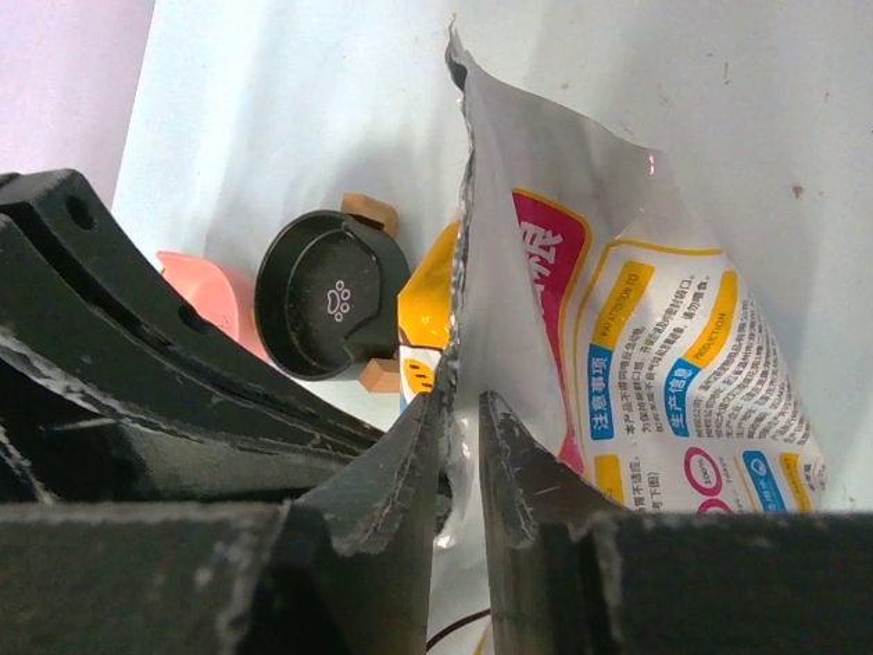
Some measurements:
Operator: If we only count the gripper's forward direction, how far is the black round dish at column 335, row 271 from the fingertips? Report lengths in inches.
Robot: roughly 10.2 inches
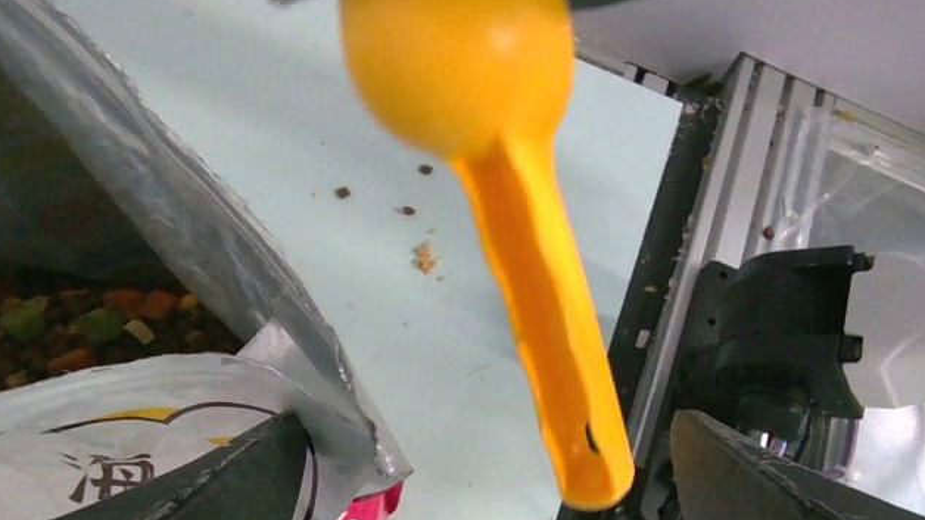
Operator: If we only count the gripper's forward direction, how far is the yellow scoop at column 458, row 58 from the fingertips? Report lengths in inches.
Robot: roughly 2.8 inches
